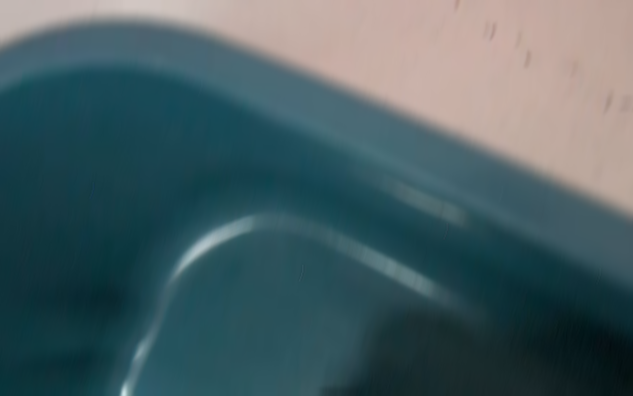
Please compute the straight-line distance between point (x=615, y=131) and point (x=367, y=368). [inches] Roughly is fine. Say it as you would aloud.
Three inches.
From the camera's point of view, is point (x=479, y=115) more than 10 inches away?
No.
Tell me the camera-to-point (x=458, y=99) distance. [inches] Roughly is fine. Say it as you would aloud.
Five inches.
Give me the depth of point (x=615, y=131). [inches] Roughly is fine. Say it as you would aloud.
Four inches.
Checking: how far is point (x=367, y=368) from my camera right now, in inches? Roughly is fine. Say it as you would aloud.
Five inches.
